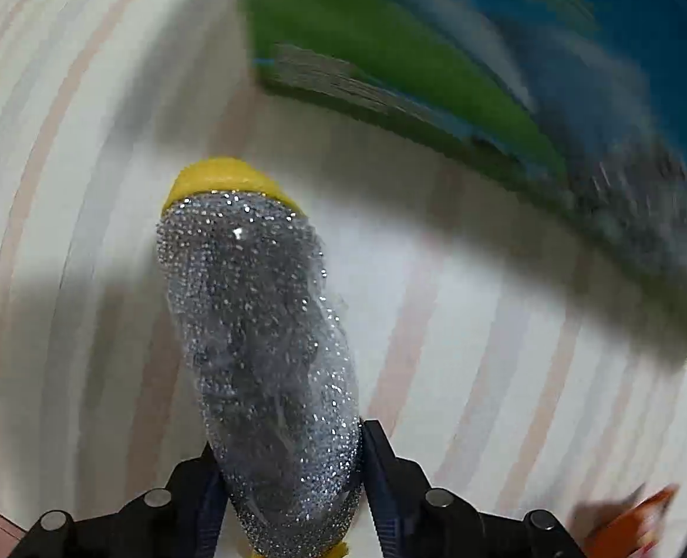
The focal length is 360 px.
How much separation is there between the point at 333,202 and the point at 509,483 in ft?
0.602

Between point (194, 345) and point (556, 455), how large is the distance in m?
0.221

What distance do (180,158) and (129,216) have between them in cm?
3.7

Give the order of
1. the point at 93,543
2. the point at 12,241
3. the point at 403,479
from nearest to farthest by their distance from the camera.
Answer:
the point at 93,543
the point at 403,479
the point at 12,241

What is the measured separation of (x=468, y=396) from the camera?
0.169 m

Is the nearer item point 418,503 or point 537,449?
point 418,503

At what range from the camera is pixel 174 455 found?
0.500 ft

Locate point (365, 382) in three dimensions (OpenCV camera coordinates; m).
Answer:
(0.010, 0.046, 0.160)

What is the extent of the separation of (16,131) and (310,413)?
0.234 meters

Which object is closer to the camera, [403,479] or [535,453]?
[403,479]

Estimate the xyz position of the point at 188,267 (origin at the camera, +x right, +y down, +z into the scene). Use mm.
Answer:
(-36, -3, 79)

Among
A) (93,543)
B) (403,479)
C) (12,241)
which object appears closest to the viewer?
(93,543)

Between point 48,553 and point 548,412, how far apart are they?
0.768ft

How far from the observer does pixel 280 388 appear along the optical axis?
0.085m

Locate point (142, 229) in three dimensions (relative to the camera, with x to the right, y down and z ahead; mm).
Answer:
(-93, -26, 152)

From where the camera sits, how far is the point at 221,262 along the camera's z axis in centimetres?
8.0

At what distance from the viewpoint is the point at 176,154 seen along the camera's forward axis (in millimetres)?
152

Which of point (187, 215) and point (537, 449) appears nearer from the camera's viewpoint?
point (187, 215)

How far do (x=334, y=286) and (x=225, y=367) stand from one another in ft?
0.267

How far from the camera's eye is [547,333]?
18.2cm

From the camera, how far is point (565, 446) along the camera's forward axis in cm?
18.4

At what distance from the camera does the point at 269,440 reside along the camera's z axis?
0.086 m

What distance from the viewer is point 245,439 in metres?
0.085
